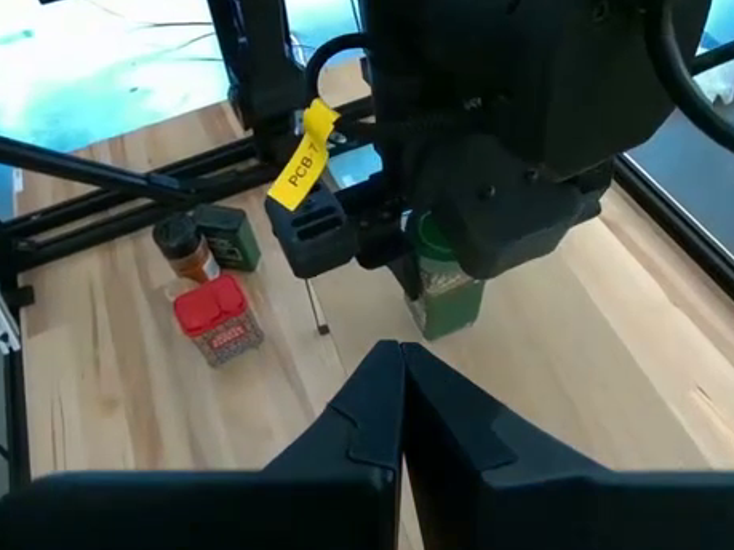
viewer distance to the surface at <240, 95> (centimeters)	56
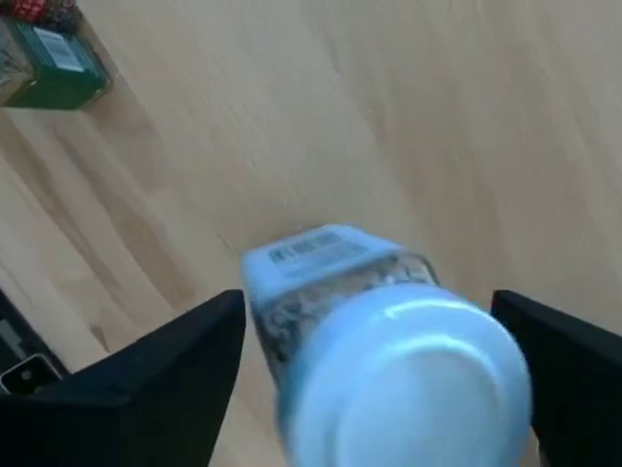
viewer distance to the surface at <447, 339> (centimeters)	7
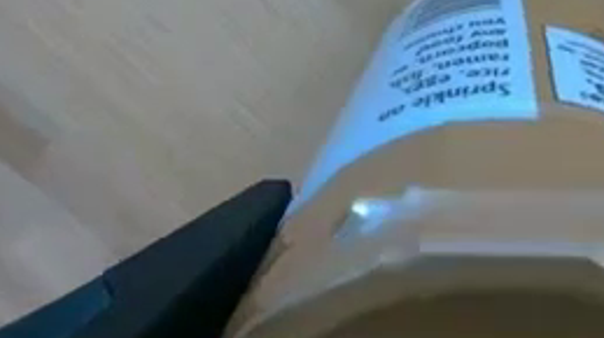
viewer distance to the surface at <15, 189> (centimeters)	43
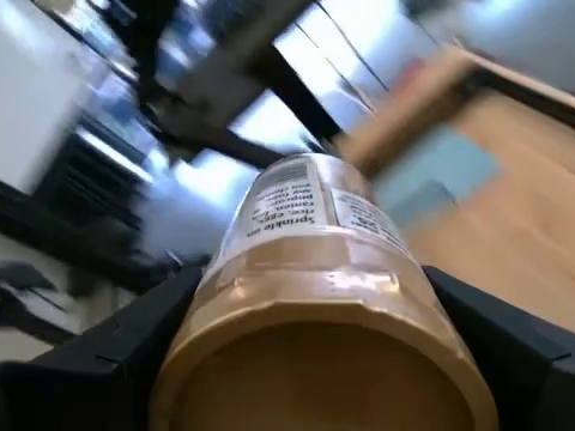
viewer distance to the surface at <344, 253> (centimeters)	8
